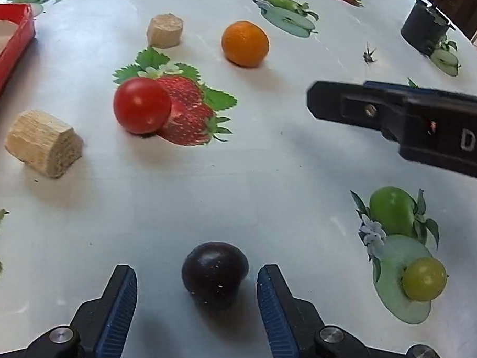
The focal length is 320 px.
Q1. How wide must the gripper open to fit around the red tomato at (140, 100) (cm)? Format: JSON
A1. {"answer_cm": 3.1}

